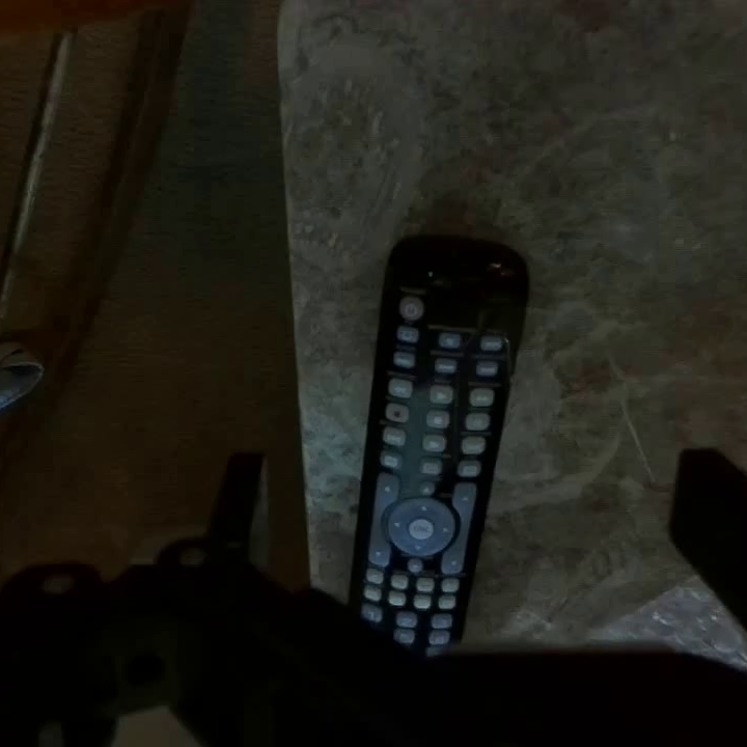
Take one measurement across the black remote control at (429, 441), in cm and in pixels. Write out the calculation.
Physical size ~ 4.6 cm
Edge pixels: (368, 432), (496, 452)
Size in pixels = sqrt((496 - 368)**2 + (452 - 432)**2) = 130 px
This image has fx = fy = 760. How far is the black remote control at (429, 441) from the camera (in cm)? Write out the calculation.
Distance from the camera = focal length * physical size / size in pixels = 760 * 4.6 / 130 = 26.9 cm
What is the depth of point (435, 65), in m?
0.248
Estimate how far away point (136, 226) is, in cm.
86.0
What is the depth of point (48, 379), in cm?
95.2
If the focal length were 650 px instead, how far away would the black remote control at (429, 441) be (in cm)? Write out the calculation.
Distance from the camera = focal length * physical size / size in pixels = 650 * 4.6 / 130 = 23.0 cm
